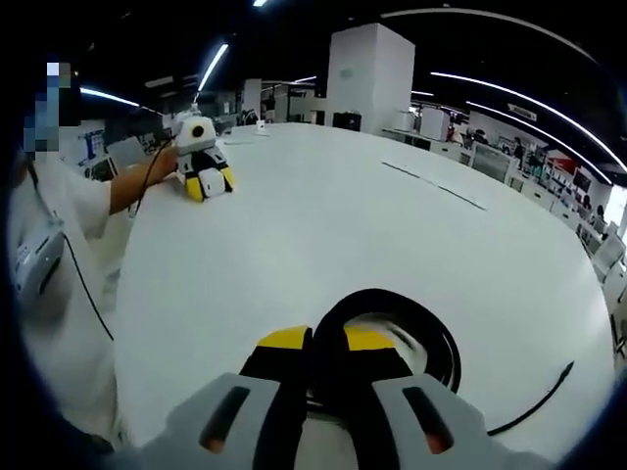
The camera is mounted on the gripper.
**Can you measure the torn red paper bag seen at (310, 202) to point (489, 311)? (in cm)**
There isn't a torn red paper bag in this view.

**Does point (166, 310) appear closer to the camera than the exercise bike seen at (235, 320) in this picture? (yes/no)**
I can't find the exercise bike in this picture.

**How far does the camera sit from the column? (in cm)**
Seen from the camera, the column lies at a depth of 228.1 cm.

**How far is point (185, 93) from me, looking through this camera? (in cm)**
The camera sees point (185, 93) at a depth of 399.3 cm.

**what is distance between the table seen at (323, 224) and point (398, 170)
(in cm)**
distance from the table seen at (323, 224) to point (398, 170) is roughly 34.1 cm

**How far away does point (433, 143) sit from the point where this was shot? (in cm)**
The camera is separated from point (433, 143) by 201.6 cm.

